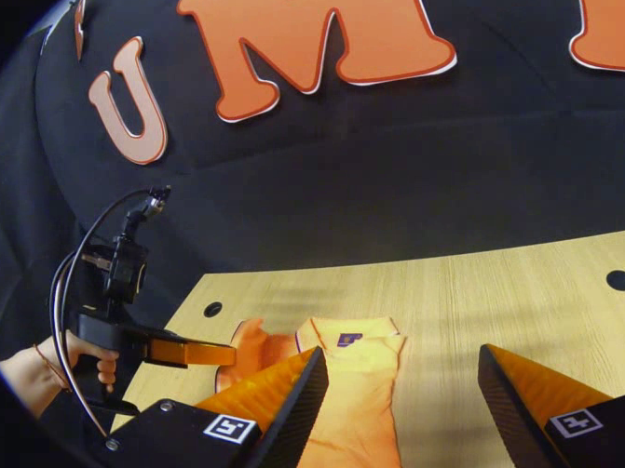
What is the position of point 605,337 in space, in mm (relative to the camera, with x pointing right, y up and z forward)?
(372, -166, 228)

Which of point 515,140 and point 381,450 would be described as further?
point 515,140

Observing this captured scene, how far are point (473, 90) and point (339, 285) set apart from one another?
456mm

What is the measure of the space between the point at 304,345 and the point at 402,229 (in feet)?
0.938

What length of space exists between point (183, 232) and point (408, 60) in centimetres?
64.9

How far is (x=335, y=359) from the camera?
0.415 meters

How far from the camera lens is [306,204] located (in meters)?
0.534

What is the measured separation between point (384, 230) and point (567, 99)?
393 millimetres

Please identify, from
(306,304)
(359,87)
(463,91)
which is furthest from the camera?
(306,304)

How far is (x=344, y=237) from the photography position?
0.571m

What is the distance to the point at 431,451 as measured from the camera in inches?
9.30

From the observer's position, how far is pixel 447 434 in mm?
247

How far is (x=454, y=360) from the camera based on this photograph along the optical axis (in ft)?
1.108

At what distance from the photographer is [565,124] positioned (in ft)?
0.884

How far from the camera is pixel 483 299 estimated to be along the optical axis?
405 millimetres

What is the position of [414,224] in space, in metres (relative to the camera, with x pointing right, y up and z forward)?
(0.177, 0.018, 0.496)

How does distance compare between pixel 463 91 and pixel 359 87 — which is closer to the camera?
pixel 463 91

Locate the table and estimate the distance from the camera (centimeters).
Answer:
(542,306), 33.4 centimeters
